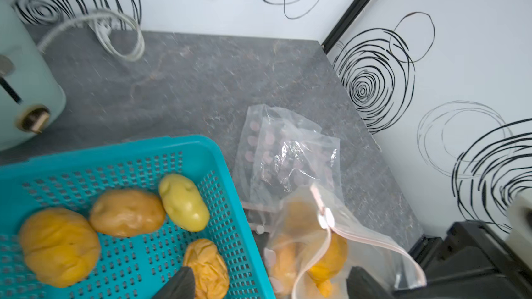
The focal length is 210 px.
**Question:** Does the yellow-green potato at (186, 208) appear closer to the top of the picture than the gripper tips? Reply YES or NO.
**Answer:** YES.

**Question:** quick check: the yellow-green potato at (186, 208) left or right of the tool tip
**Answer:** That's left.

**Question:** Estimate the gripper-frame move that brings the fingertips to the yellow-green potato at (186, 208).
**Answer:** Go 123 mm left, 105 mm down and 184 mm forward.

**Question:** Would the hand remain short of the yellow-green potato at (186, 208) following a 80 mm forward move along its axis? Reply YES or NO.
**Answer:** YES

